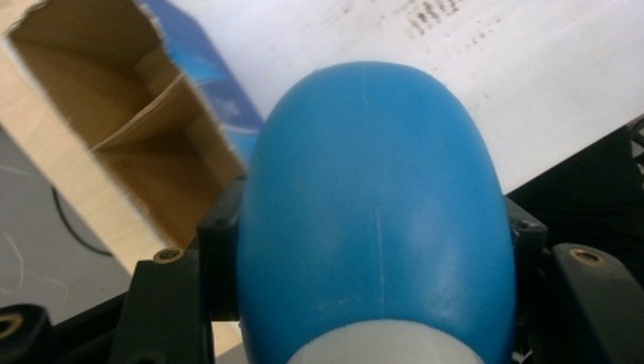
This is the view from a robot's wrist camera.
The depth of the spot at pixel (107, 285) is 120.8 cm.
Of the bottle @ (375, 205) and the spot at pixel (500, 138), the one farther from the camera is the spot at pixel (500, 138).
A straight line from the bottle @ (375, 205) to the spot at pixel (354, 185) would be 0.6 cm long.
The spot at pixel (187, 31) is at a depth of 31.1 cm.
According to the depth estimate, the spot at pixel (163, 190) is 30.8 cm from the camera.
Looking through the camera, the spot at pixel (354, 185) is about 6.7 cm away.
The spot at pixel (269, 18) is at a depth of 38.0 cm.
